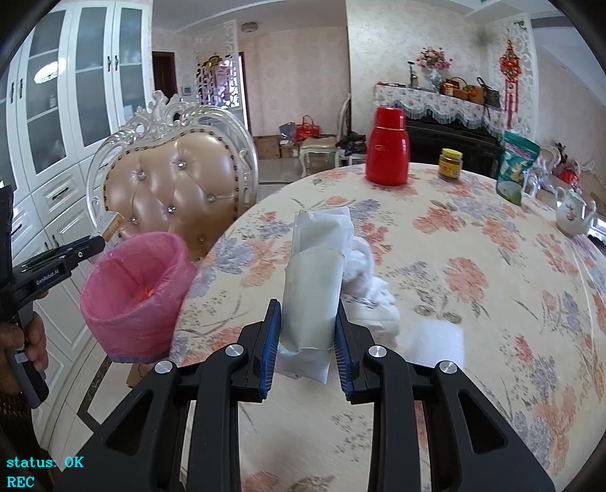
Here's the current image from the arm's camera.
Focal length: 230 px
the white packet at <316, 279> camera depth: 115 millimeters.
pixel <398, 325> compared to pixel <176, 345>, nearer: Pixel <398, 325>.
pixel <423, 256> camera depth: 379 millimeters.
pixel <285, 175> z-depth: 3172 millimeters.
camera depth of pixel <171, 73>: 2032 millimeters.
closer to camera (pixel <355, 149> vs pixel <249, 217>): Pixel <249, 217>.
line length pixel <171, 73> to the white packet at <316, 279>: 3520 millimeters.
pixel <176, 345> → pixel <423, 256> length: 416 millimeters.
